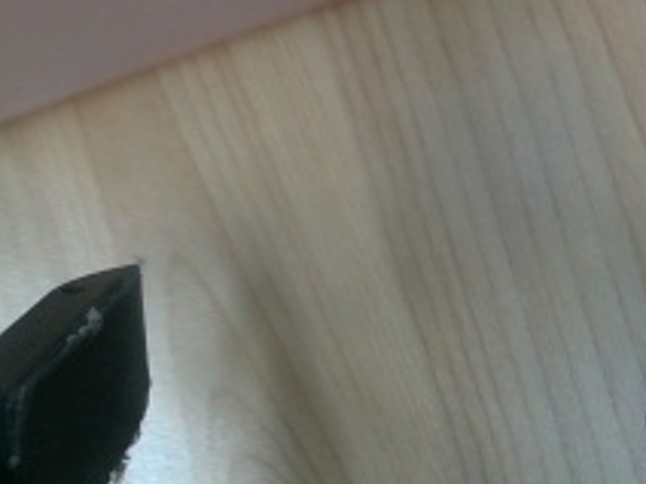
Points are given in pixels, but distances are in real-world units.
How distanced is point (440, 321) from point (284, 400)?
0.039 metres

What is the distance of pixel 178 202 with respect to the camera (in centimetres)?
14.8

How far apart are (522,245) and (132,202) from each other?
88 millimetres

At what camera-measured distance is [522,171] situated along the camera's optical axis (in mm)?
153

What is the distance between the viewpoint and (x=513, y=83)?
15.5 cm

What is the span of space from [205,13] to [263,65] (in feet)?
0.068

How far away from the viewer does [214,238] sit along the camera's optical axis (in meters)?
0.148

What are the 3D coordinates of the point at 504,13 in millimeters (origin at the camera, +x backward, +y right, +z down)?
(-157, 43, -53)

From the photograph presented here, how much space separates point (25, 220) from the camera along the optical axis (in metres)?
0.146

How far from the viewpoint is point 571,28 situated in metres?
0.158

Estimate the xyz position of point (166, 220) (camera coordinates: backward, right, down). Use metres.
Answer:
(-0.147, -0.035, -0.005)

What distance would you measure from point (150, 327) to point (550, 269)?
0.297 feet

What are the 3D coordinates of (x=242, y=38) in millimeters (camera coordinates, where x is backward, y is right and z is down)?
(-153, -18, -46)

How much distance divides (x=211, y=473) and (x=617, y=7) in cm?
14.3

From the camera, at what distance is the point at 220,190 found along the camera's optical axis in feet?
0.488

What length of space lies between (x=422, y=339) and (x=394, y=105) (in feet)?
0.176

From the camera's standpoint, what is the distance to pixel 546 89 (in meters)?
0.156

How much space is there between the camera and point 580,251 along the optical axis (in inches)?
5.97
